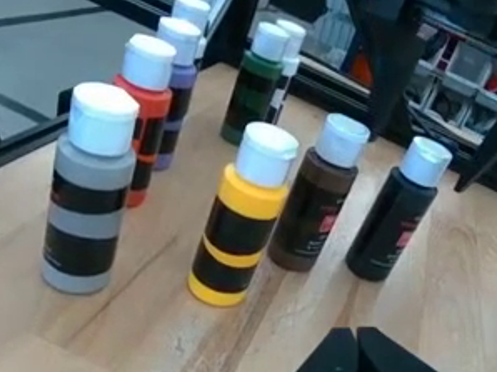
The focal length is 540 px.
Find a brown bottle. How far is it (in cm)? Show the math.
Location: (324, 179)
Endpoints: (283, 268), (351, 121)
Span in pixels = √((351 − 283)² + (268 − 121)²) = 162 px
Physical span ≈ 10.0 cm
Depth = focal length × physical span ÷ span in pixels = 540 × 10.0 ÷ 162 = 33.3 cm
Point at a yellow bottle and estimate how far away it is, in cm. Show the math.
Location: (251, 197)
Endpoints: (214, 205), (273, 225)
Span in pixels = √((273 − 214)² + (225 − 205)²) = 62 px
Physical span ≈ 3.0 cm
Depth = focal length × physical span ÷ span in pixels = 540 × 3.0 ÷ 62 = 26.1 cm
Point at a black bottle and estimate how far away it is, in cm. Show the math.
Location: (406, 196)
Endpoints: (360, 275), (436, 142)
Span in pixels = √((436 − 360)² + (275 − 142)²) = 153 px
Physical span ≈ 10.1 cm
Depth = focal length × physical span ÷ span in pixels = 540 × 10.1 ÷ 153 = 35.6 cm
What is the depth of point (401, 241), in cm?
35.7
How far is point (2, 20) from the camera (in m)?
2.461
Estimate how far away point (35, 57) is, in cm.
230.1
